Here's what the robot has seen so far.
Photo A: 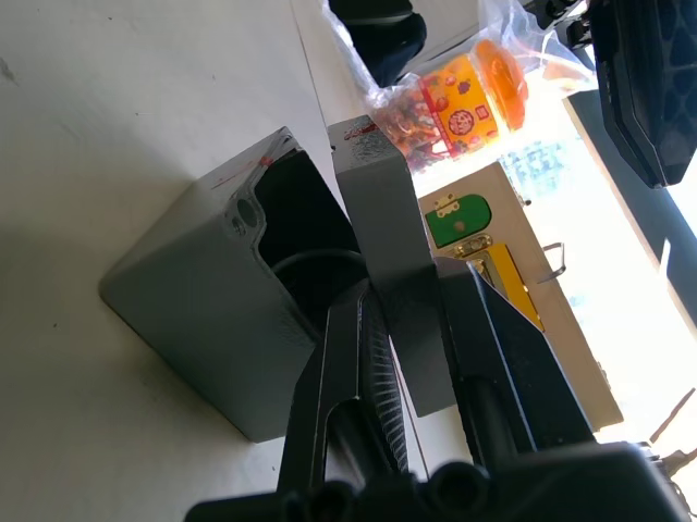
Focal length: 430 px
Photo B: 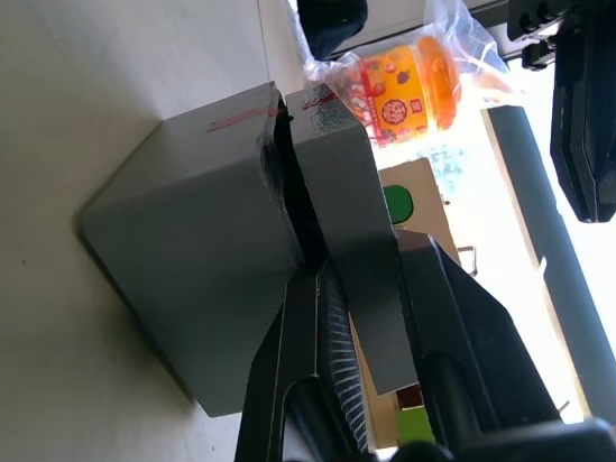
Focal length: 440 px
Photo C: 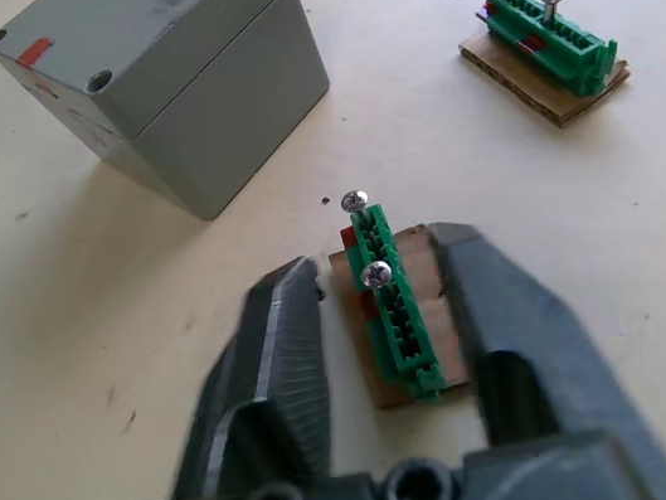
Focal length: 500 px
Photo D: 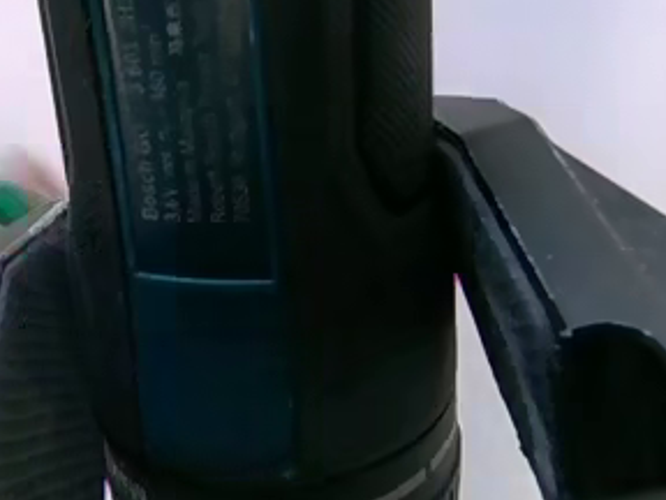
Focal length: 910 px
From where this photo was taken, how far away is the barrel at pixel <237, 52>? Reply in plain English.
Looking through the camera, the barrel at pixel <237, 52> is about 6.5 centimetres away.
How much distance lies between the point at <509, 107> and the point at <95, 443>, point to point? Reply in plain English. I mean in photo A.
The vector from the point at <509, 107> to the point at <95, 443> has a length of 55.6 centimetres.
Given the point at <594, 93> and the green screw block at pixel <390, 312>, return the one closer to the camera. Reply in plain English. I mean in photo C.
When the point at <594, 93> and the green screw block at pixel <390, 312> are compared by distance to the camera, the closer is the green screw block at pixel <390, 312>.
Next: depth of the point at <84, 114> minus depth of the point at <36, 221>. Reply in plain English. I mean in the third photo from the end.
With the point at <36, 221> set to zero depth, the point at <84, 114> sits at 2.2 centimetres.
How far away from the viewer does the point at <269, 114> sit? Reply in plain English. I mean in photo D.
The distance between the camera and the point at <269, 114> comes out to 6.7 centimetres.
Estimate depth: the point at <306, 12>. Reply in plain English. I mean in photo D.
The point at <306, 12> sits 6.5 centimetres from the camera.
